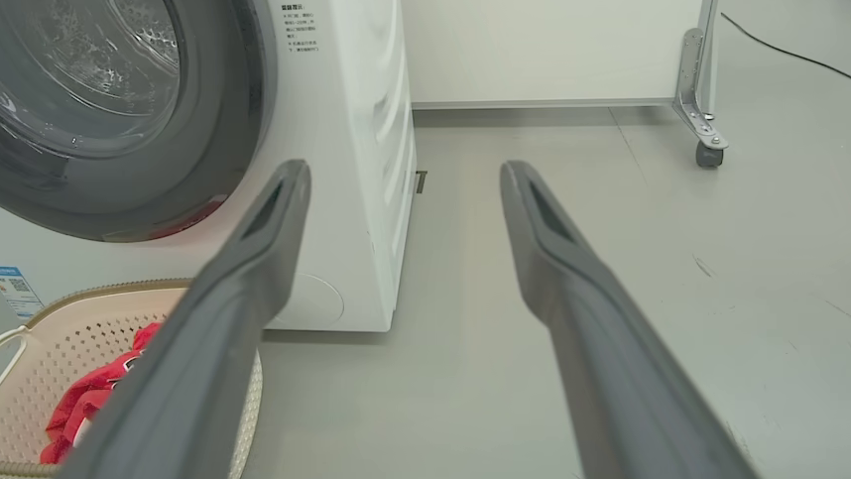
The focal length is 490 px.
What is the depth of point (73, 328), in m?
0.631
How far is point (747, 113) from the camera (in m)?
1.113
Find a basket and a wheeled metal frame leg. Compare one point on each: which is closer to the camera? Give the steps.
Basket: pixel (79, 332), depth ≈ 63.6 cm
Wheeled metal frame leg: pixel (709, 152), depth ≈ 93.9 cm
Comparison: 63.6 < 93.9
Closer: basket
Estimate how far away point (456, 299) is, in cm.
75.7
